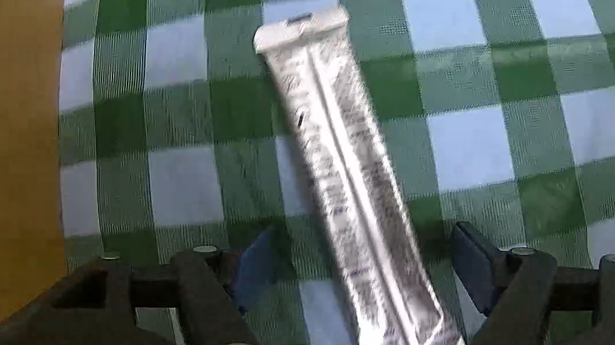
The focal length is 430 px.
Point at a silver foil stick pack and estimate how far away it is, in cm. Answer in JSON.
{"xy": [397, 309], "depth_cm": 14.3}
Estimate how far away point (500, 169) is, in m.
0.161
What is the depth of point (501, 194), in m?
0.159
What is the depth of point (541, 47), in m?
0.174
